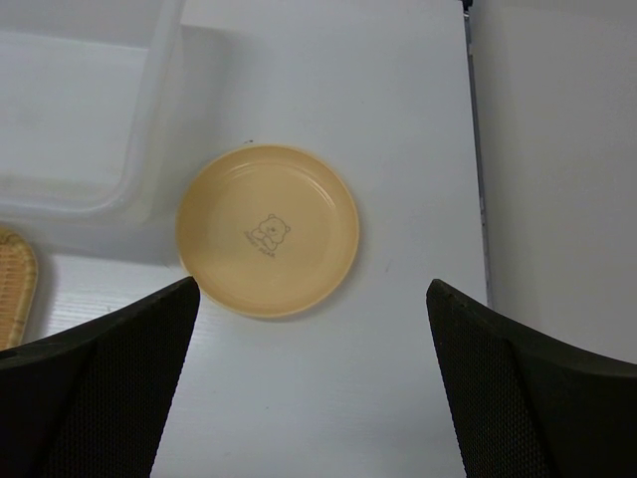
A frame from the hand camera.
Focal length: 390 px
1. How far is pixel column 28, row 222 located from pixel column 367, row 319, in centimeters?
38 centimeters
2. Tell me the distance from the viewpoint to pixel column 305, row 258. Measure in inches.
17 inches
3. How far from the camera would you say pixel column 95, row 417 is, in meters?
0.08 meters
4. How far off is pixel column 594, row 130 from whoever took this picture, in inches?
20 inches
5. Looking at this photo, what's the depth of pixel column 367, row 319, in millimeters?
432 millimeters
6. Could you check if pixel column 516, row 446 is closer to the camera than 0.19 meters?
yes
